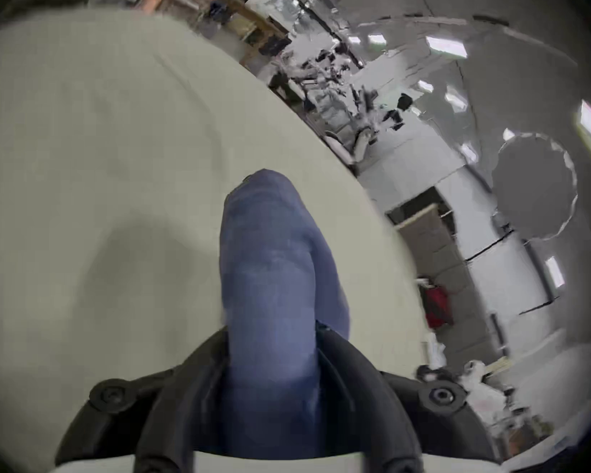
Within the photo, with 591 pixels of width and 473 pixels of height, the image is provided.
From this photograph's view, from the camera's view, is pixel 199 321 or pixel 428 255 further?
pixel 428 255

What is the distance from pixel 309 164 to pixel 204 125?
34.6 cm

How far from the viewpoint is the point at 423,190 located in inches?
102.51

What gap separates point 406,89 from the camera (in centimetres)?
299.8

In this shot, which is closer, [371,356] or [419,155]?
[371,356]

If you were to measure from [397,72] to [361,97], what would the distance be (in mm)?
4036

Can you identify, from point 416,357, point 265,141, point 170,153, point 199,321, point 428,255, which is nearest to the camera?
point 199,321

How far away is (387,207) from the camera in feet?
9.752

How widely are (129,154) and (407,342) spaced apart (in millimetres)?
727

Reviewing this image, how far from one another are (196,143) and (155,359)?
0.826ft

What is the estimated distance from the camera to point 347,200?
2.275ft

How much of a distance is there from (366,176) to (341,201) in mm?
3110

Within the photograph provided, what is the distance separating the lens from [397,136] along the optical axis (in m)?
3.101

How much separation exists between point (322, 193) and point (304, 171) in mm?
74

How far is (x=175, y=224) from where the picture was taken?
0.163 m

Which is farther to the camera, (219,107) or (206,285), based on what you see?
(219,107)

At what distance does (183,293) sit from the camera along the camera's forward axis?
0.462 feet

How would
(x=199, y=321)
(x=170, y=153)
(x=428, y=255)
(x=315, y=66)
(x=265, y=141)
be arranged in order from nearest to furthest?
(x=199, y=321) < (x=170, y=153) < (x=265, y=141) < (x=428, y=255) < (x=315, y=66)

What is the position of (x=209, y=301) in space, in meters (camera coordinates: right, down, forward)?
(-0.071, 0.055, 0.155)

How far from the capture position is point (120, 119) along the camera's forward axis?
0.146 meters

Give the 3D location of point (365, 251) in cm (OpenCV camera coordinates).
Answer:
(19.9, 4.2, 55.6)

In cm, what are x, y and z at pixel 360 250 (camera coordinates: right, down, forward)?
(17.0, 3.8, 51.8)

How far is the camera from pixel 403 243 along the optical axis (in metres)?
1.327
